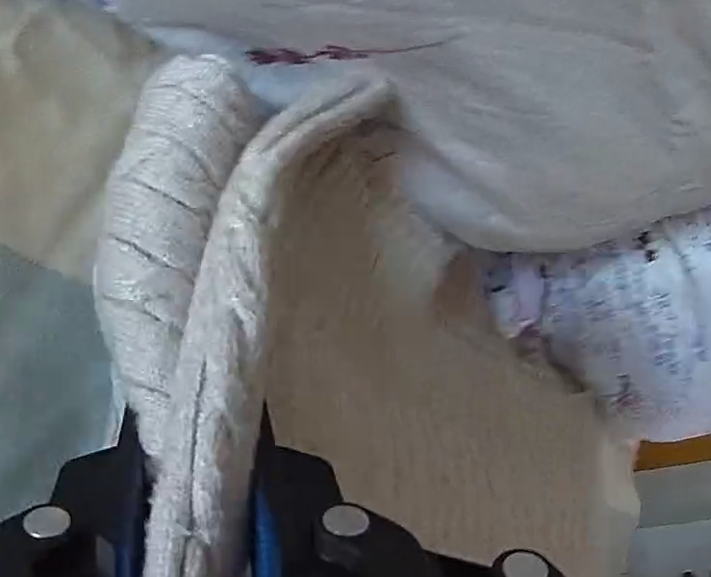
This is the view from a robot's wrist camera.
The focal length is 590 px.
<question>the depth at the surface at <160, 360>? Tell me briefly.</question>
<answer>Approximately 101 mm.</answer>
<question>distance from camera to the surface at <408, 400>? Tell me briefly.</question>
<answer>Maybe 221 mm.</answer>
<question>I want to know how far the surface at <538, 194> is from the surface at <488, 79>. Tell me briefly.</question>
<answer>54 mm or so.</answer>
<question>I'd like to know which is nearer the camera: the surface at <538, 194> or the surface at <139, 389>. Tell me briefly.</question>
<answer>The surface at <139, 389>, by the look of it.</answer>
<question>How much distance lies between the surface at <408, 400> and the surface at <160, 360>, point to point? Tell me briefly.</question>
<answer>About 135 mm apart.</answer>
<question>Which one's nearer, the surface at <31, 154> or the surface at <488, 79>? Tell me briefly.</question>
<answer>Pretty sure it's the surface at <31, 154>.</answer>
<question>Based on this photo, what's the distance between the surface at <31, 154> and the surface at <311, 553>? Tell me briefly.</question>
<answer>About 99 mm, straight-line.</answer>
